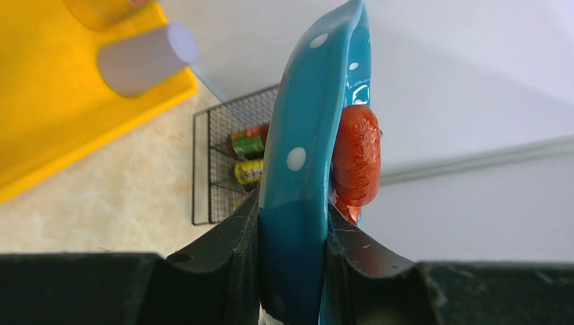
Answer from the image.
Q1. Depth to the point at (x=396, y=12), please. (Unit: centimeters)
A1. 57 centimetres

Q2. Check if the point at (x=190, y=230) is closer to camera than the point at (x=86, y=38).
A2. no

Q3. Estimate the camera's range to the point at (x=359, y=185). (Unit: centimeters)
A3. 14 centimetres

Q4. Depth to the point at (x=215, y=87), please. (Unit: centimeters)
A4. 75 centimetres

Q5. What's the distance from my viewpoint to the point at (x=327, y=178) in centimeters?
A5. 10 centimetres

Q6. Camera-to-point at (x=158, y=61) range in centimeters?
A6. 45 centimetres

